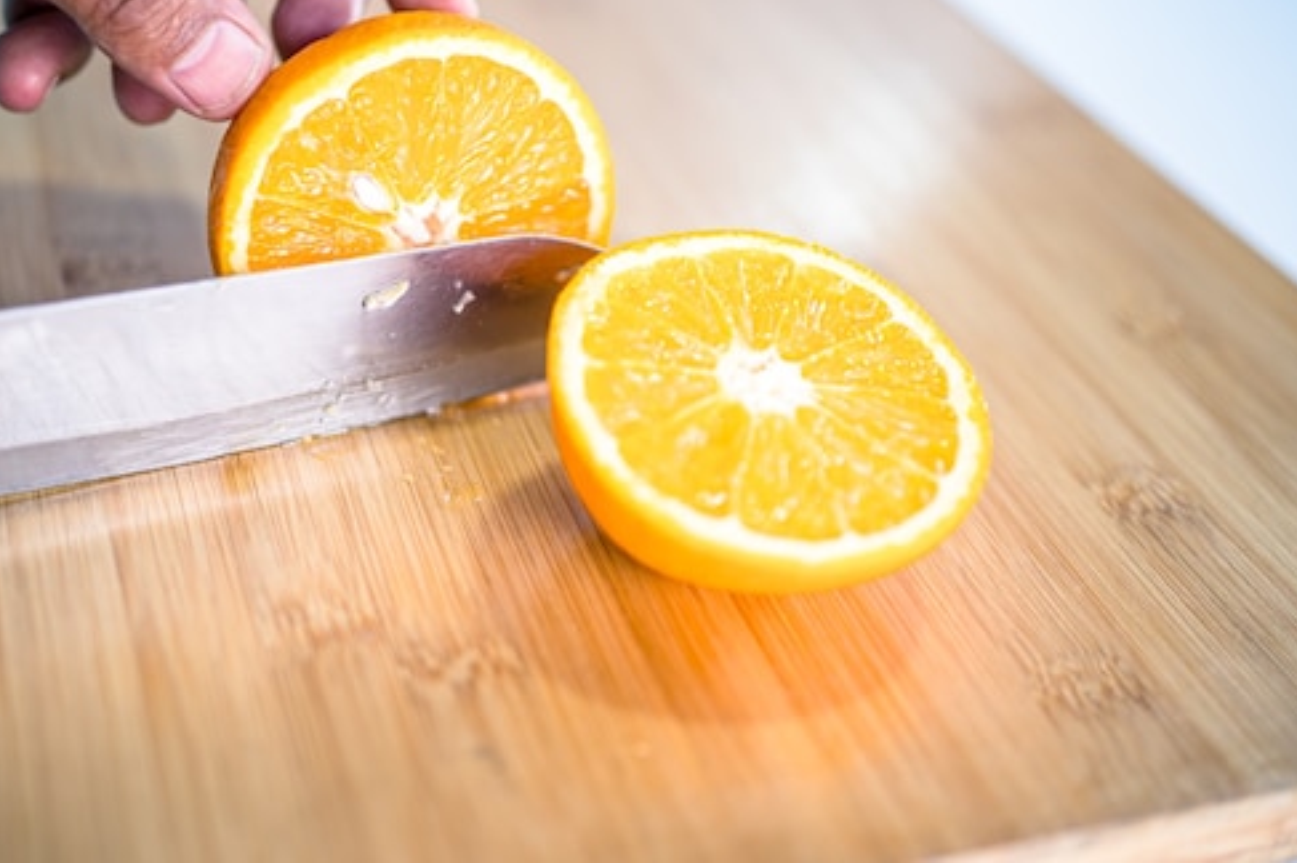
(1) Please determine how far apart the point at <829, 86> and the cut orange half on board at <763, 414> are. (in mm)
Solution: ~167 mm
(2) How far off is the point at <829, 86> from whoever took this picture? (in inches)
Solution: ~19.9 in
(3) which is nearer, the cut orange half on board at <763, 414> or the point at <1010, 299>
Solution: the cut orange half on board at <763, 414>
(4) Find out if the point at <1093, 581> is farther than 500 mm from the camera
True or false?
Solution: false
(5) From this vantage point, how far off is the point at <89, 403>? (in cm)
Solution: ~36.9 cm
